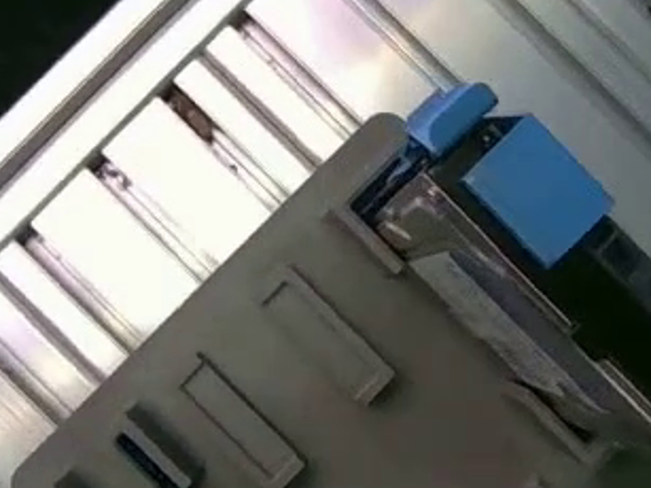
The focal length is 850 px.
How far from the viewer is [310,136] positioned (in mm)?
336

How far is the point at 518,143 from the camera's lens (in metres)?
0.175

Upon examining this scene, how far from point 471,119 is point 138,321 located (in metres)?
0.199

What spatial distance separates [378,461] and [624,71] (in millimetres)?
184

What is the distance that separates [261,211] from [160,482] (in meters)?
0.109

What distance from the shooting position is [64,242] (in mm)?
332

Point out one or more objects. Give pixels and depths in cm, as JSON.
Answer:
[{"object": "tray", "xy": [291, 378], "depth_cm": 32.2}, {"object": "disk", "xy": [586, 300], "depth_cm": 17.8}]

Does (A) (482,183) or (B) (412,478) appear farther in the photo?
(B) (412,478)

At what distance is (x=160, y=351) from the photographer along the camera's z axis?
1.060 feet

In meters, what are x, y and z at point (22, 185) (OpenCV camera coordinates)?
(-0.120, -0.023, 0.334)

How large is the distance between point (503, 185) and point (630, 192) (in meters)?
0.184

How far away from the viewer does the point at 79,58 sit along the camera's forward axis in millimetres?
335

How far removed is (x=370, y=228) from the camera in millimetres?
289

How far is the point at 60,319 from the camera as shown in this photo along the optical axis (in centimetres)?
33.2

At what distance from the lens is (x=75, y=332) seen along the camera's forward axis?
0.331 meters

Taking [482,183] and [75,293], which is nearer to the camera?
[482,183]

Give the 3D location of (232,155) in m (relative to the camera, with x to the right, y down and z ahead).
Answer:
(-0.037, -0.035, 0.337)
